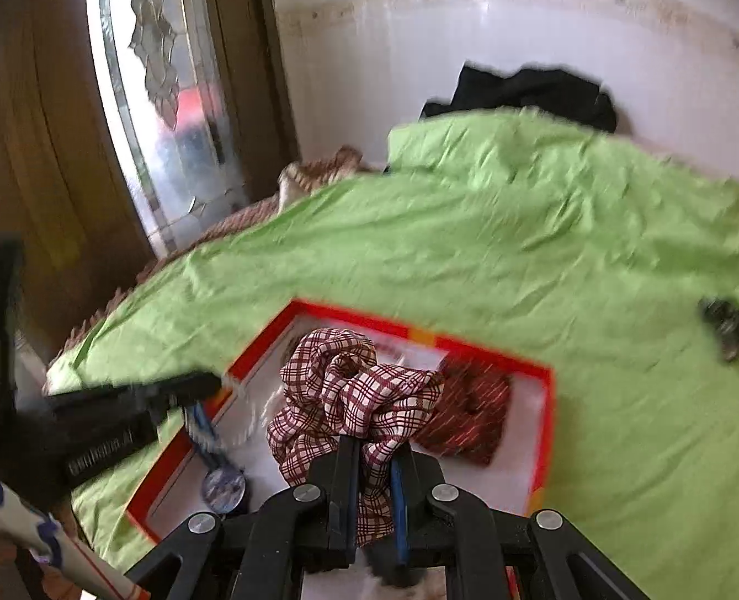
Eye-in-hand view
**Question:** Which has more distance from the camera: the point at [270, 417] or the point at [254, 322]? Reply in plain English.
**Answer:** I think the point at [254, 322].

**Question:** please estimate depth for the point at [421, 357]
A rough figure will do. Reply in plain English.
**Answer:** Maybe 31 cm.

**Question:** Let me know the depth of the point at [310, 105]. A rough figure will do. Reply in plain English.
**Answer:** Roughly 105 cm from the viewpoint.

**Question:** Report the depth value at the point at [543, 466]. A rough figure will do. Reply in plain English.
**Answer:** Its depth is about 19 cm.

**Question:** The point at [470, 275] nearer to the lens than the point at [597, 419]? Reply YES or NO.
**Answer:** NO

